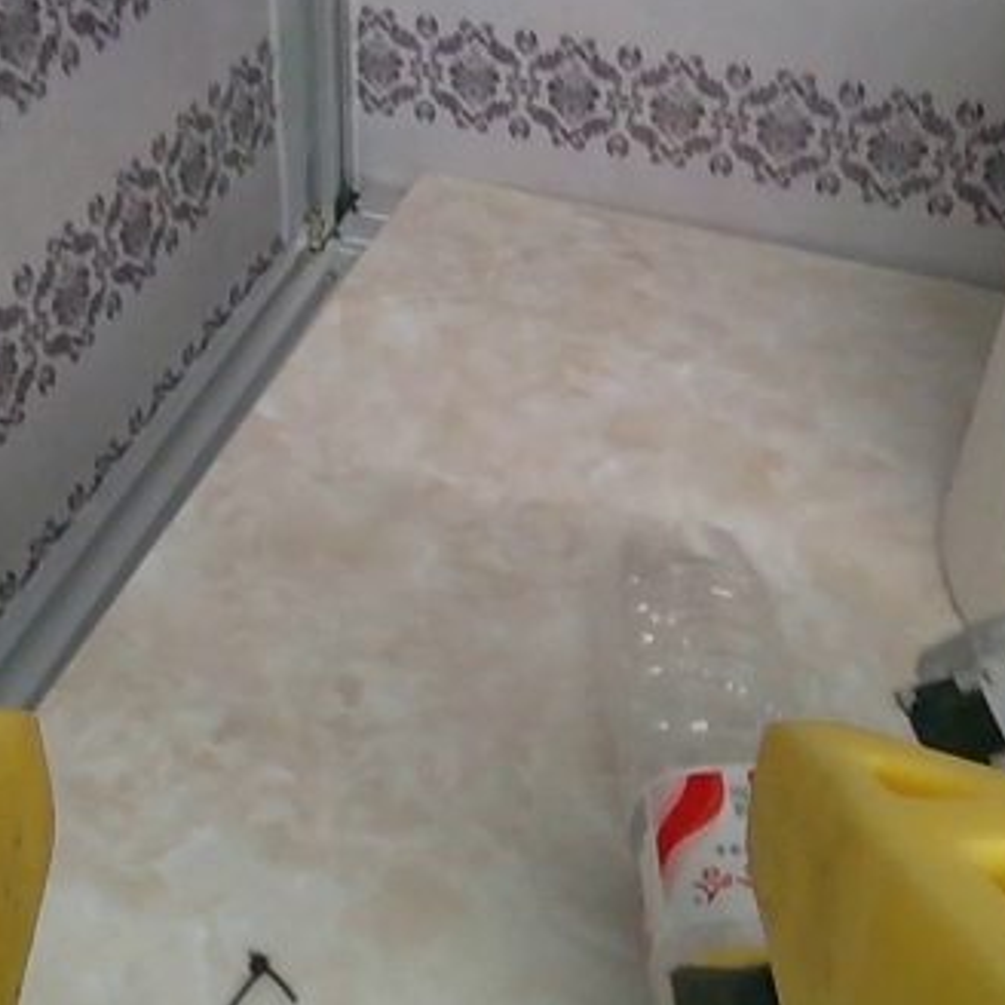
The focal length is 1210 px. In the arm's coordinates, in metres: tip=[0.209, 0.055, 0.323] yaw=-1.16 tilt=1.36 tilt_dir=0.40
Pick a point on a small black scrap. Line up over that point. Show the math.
Small black scrap: pixel (258, 969)
Going straight down, the gripper lands: below the image
Error right in the image ≈ -0.038 m
Error up in the image ≈ 0.125 m
Image right, in the arm's axes = (cos(yaw), sin(yaw)) = (cos(-1.16), sin(-1.16)) = (0.399, -0.917)
Image up, in the arm's axes = (-sin(yaw), cos(yaw)) = (0.917, 0.399)
Move = error right × image right + error up × image up = -0.038 × (0.399, -0.917) + 0.125 × (0.917, 0.399) = (0.099, 0.085) m
Goal = tip + move = (0.209, 0.055) + (0.099, 0.085) = (0.308, 0.140) m
Distance to move = √(0.099² + 0.085²) = 0.130 m
Lined up already (within 0.02 m)? 0.130 ≥ 0.02, so no
